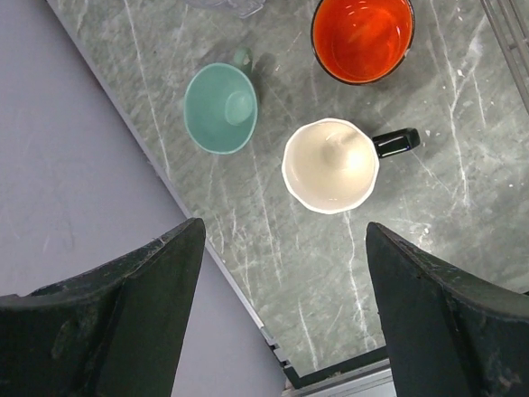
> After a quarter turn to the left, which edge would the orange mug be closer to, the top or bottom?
Top
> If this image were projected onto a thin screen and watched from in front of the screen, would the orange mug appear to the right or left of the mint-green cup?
Right
